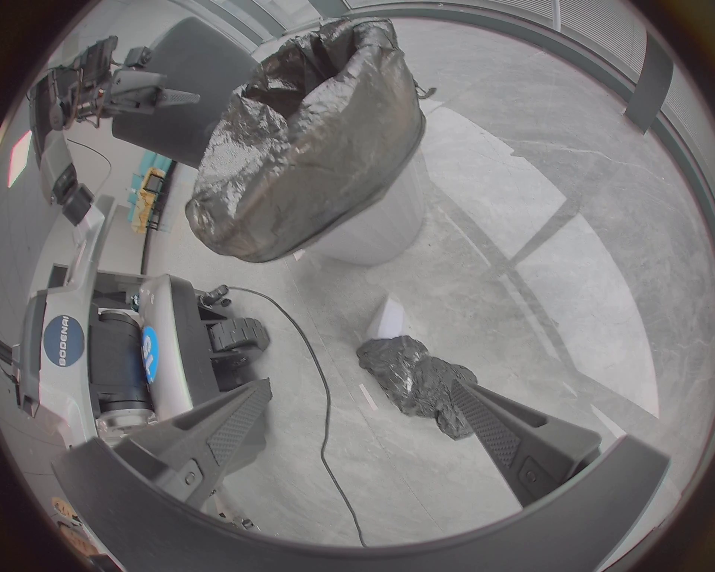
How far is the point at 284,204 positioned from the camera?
0.093 m

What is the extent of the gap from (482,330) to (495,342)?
0.97 inches

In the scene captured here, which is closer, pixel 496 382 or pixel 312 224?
pixel 312 224

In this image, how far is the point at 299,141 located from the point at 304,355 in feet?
1.196

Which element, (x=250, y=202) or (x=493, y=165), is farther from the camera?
(x=493, y=165)

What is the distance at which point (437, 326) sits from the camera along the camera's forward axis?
25.9 centimetres

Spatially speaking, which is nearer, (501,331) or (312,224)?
(312,224)

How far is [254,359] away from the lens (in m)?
0.409

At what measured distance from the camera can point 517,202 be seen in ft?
0.696

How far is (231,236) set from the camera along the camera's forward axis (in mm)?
107

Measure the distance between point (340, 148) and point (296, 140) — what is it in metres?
0.020

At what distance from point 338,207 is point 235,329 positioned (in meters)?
0.347

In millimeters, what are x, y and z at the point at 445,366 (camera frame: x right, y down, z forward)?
(107, 96, 208)

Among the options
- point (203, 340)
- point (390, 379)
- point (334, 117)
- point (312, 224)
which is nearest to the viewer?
point (334, 117)

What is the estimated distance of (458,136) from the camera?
25.7cm

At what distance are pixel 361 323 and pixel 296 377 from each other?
7.57 inches

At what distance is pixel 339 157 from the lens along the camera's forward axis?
78 mm

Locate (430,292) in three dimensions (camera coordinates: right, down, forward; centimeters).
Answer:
(10.7, 0.8, 26.8)

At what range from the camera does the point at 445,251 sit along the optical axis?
0.262m

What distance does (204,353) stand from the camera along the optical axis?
0.877 feet

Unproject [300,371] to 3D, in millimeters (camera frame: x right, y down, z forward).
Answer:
(-114, 172, 366)

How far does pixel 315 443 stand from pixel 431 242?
1.450 ft

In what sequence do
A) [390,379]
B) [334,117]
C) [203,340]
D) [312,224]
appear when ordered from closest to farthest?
[334,117]
[312,224]
[390,379]
[203,340]
